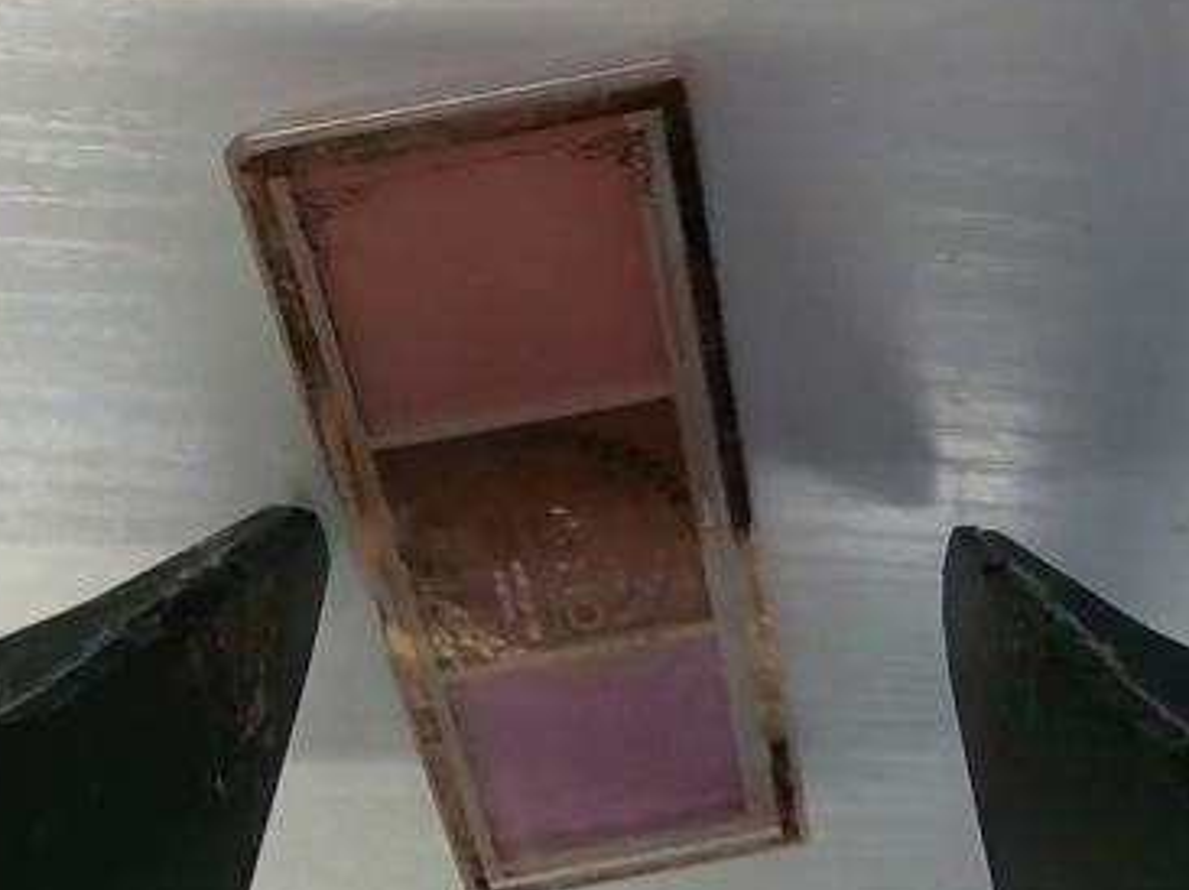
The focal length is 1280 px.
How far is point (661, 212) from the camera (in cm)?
13.5
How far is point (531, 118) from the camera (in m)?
0.130
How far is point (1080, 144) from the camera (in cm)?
14.0
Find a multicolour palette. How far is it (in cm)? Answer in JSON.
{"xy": [492, 261], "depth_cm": 13.5}
